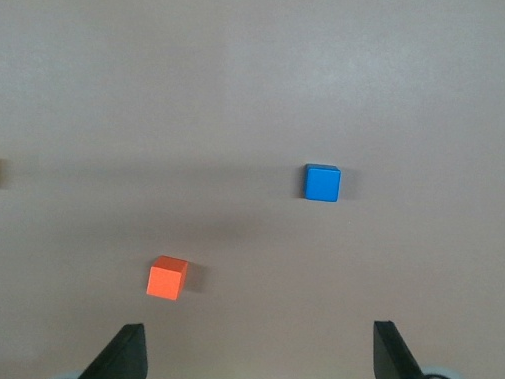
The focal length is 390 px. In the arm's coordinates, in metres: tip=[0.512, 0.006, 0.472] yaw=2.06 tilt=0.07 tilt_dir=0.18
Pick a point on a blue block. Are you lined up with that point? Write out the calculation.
Blue block: pixel (321, 178)
Going straight down, the gripper lands at: (282, 169)
Error right in the image ≈ 0.059 m
Error up in the image ≈ -0.008 m
Image right, in the arm's axes = (cos(yaw), sin(yaw)) = (cos(2.06), sin(2.06)) = (-0.470, 0.883)
Image up, in the arm's axes = (-sin(yaw), cos(yaw)) = (-0.883, -0.470)
Move = error right × image right + error up × image up = 0.059 × (-0.470, 0.883) + (-0.008) × (-0.883, -0.470) = (-0.021, 0.056) m
Goal = tip + move = (0.512, 0.006) + (-0.021, 0.056) = (0.491, 0.062) m
Length of the move = √((-0.021)² + 0.056²) = 0.060 m
Lined up (within 0.02 m)? 0.060 ≥ 0.02, so no
